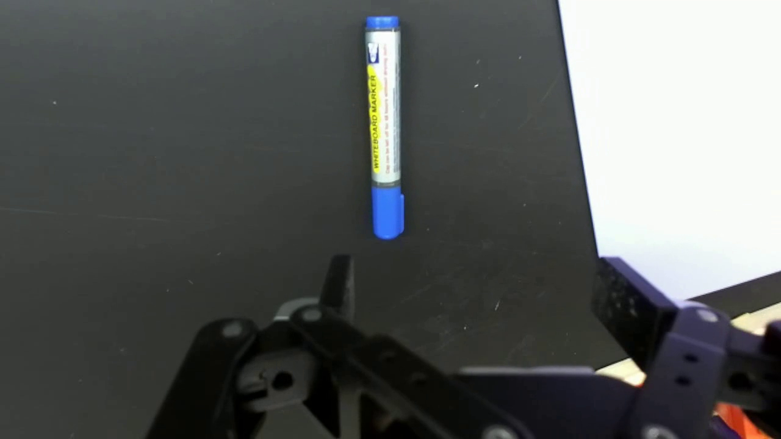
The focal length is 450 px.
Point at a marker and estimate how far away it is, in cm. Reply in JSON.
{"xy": [387, 122], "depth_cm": 25.5}
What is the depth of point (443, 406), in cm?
7.6
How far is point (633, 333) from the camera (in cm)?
13.5
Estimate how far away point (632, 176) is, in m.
0.294
